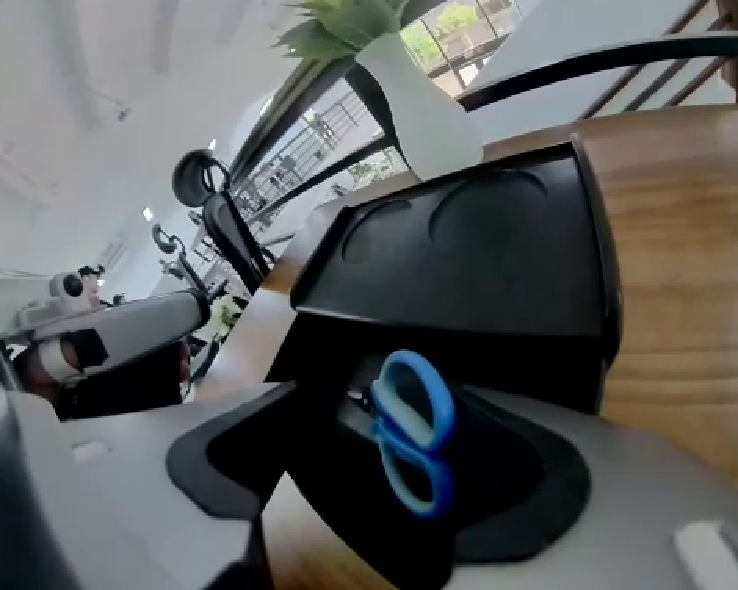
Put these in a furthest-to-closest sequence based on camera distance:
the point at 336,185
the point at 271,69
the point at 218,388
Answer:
1. the point at 336,185
2. the point at 271,69
3. the point at 218,388

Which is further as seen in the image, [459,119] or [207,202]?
[207,202]

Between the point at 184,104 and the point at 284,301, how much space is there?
516.2 centimetres

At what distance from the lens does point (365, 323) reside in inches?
6.62

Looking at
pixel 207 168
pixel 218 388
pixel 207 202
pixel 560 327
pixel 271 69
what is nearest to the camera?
pixel 560 327

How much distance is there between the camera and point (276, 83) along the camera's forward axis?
3.657 meters

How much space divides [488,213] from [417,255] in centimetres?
5.8

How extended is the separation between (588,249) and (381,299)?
129 millimetres

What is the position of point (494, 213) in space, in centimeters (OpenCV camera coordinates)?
(8.4, -5.3, 14.1)

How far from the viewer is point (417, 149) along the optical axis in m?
0.264

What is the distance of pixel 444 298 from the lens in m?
0.137

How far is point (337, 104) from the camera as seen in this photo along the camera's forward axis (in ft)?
15.711

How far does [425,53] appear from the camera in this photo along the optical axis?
4281 millimetres

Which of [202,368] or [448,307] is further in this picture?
[202,368]

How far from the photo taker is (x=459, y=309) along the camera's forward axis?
0.127 m

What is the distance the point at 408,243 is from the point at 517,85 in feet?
1.116

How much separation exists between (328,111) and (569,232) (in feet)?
21.622

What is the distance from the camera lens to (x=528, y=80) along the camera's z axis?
227 millimetres

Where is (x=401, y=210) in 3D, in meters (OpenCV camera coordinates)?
(0.031, -0.079, 0.212)

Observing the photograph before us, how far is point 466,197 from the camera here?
164mm

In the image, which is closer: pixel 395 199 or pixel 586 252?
pixel 586 252

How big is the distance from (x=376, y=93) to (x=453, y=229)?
390 mm

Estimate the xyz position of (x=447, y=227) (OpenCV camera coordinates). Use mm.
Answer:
(58, -49, 164)
